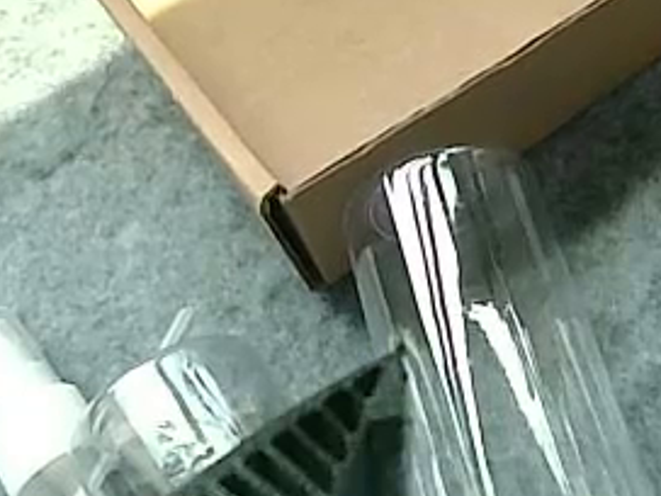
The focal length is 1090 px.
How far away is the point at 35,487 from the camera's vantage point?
226mm

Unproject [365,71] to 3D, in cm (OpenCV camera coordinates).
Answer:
(0.9, -4.3, 26.8)

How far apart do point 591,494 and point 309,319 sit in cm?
7.1

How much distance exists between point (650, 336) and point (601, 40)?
6.3cm

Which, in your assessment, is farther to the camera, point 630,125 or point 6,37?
point 6,37

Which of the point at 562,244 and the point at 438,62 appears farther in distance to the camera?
the point at 438,62

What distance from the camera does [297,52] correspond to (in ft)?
0.906

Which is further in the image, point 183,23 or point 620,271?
point 183,23

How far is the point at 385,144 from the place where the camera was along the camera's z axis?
0.214 m

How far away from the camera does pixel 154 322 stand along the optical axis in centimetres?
25.2

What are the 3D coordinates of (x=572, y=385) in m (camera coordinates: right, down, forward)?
(0.049, 0.028, 0.221)

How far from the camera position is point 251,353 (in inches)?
9.55

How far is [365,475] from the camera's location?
0.121 metres

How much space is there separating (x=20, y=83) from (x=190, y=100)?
89 millimetres

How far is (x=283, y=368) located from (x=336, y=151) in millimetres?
54

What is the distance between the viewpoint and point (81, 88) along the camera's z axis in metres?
0.290

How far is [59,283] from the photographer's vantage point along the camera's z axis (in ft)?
0.865

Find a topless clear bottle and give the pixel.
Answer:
(509, 438)
